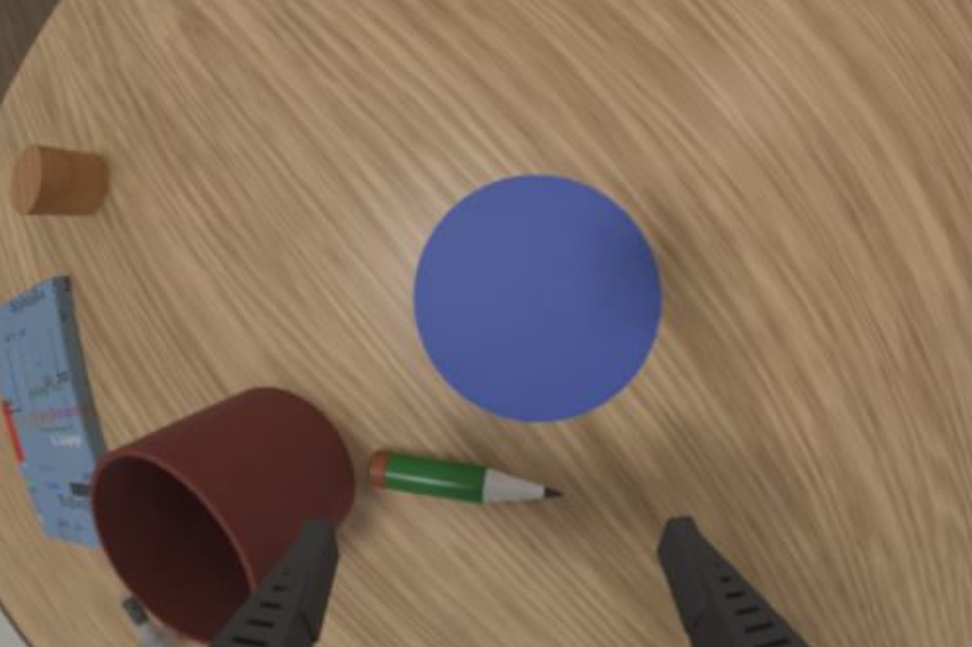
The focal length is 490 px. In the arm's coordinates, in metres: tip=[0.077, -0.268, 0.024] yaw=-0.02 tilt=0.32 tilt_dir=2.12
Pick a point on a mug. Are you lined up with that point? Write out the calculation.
Mug: pixel (245, 481)
Going straight down, the gripper lands at: (525, 424)
Offset right in the picture ≈ -0.094 m
Offset up in the picture ≈ -0.004 m
Picture right, in the arm's axes = (cos(yaw), sin(yaw)) = (cos(-0.02), sin(-0.02)) = (1.000, -0.020)
Picture up, in the arm's axes = (-sin(yaw), cos(yaw)) = (0.020, 1.000)
Move = offset right * picture right + offset up * picture up = -0.094 * (1.000, -0.020) + (-0.004) * (0.020, 1.000) = (-0.094, -0.002) m
Target = tip + move = (0.077, -0.268) + (-0.094, -0.002) = (-0.017, -0.270) m
Distance to move = sqrt((-0.094)^2 + (-0.002)^2) = 0.094 m
Lined up (within 0.02 m)? 0.094 >= 0.02, so no
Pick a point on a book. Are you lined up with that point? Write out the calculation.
Book: pixel (47, 405)
Going straight down, the gripper lands at: (525, 424)
Offset right in the picture ≈ -0.328 m
Offset up in the picture ≈ -0.015 m, after correcting for the viewing angle (in raw pixels, the point is above the landing spot)
Picture right, in the arm's axes = (cos(yaw), sin(yaw)) = (cos(-0.02), sin(-0.02)) = (1.000, -0.020)
Picture up, in the arm's axes = (-sin(yaw), cos(yaw)) = (0.020, 1.000)
Move = offset right * picture right + offset up * picture up = -0.328 * (1.000, -0.020) + (-0.015) * (0.020, 1.000) = (-0.328, -0.008) m
Target = tip + move = (0.077, -0.268) + (-0.328, -0.008) = (-0.251, -0.276) m
Distance to move = sqrt((-0.328)^2 + (-0.008)^2) = 0.328 m
Lined up (within 0.02 m)? 0.328 >= 0.02, so no
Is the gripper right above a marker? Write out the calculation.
Marker: pixel (448, 479)
Going straight down, the gripper lands at: (525, 424)
Offset right in the picture ≈ -0.032 m
Offset up in the picture ≈ -0.022 m
Picture right, in the arm's axes = (cos(yaw), sin(yaw)) = (cos(-0.02), sin(-0.02)) = (1.000, -0.020)
Picture up, in the arm's axes = (-sin(yaw), cos(yaw)) = (0.020, 1.000)
Move = offset right * picture right + offset up * picture up = -0.032 * (1.000, -0.020) + (-0.022) * (0.020, 1.000) = (-0.032, -0.021) m
Target = tip + move = (0.077, -0.268) + (-0.032, -0.021) = (0.045, -0.289) m
Distance to move = sqrt((-0.032)^2 + (-0.021)^2) = 0.038 m
Lined up (within 0.02 m)? 0.038 >= 0.02, so no
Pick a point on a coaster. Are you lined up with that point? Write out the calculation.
Coaster: pixel (536, 298)
Going straight down, the gripper lands at: (525, 424)
Offset right in the picture ≈ 0.003 m
Offset up in the picture ≈ 0.056 m
Picture right, in the arm's axes = (cos(yaw), sin(yaw)) = (cos(-0.02), sin(-0.02)) = (1.000, -0.020)
Picture up, in the arm's axes = (-sin(yaw), cos(yaw)) = (0.020, 1.000)
Move = offset right * picture right + offset up * picture up = 0.003 * (1.000, -0.020) + 0.056 * (0.020, 1.000) = (0.004, 0.056) m
Target = tip + move = (0.077, -0.268) + (0.004, 0.056) = (0.081, -0.212) m
Distance to move = sqrt(0.004^2 + 0.056^2) = 0.056 m
Lined up (within 0.02 m)? 0.056 >= 0.02, so no
